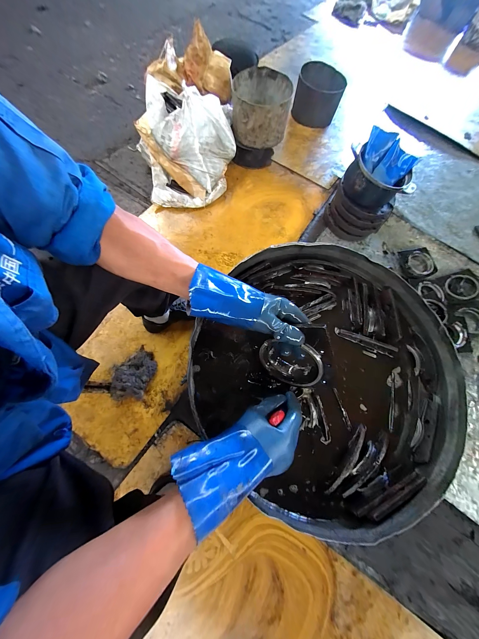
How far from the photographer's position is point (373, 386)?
504 millimetres

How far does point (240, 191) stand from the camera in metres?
1.123

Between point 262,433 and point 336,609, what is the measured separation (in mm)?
789

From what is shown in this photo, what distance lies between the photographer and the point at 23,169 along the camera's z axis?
8.51 inches

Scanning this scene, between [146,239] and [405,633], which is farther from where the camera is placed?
[405,633]

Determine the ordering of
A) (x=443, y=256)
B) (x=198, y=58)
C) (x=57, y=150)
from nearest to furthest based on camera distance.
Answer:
1. (x=57, y=150)
2. (x=198, y=58)
3. (x=443, y=256)

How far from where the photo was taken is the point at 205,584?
2.095ft

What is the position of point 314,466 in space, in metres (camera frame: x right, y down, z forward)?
(0.148, 0.288, 0.432)

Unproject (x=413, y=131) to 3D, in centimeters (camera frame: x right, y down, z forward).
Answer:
(110.9, -119.8, 140.0)

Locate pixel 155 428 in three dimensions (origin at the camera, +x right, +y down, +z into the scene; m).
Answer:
(-0.282, 0.369, 0.742)

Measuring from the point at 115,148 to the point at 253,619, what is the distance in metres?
1.914

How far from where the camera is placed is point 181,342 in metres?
0.847

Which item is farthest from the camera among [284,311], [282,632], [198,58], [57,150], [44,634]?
[198,58]

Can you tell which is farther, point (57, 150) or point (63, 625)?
point (57, 150)

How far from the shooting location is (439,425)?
45.6 cm

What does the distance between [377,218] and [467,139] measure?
125.0 cm

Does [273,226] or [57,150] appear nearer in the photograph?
[57,150]

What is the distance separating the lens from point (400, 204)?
3.833 ft

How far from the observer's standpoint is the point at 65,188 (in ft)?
0.833

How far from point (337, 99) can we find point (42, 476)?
1.911 metres

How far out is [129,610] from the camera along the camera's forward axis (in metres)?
0.199

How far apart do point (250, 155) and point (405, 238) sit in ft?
2.952

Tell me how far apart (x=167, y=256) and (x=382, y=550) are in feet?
3.262
